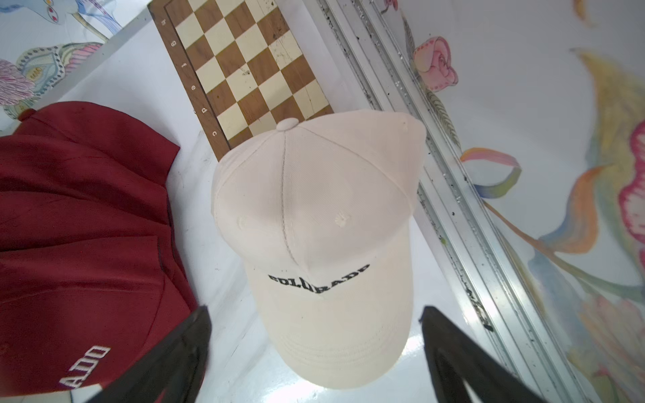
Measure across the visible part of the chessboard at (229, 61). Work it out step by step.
Physical size ≈ 12.2 cm
Edges: (182, 83), (292, 34)
Size in the image = √((292 − 182)² + (83 − 34)²) = 120 px
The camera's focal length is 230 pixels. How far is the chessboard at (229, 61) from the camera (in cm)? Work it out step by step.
Distance = focal length × physical size / size in the image = 230 × 12.2 / 120 = 23.4 cm
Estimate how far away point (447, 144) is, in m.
0.250
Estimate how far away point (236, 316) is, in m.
0.254
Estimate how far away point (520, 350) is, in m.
0.236
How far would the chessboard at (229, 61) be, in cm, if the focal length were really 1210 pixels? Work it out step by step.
Distance = focal length × physical size / size in the image = 1210 × 12.2 / 120 = 123.0 cm
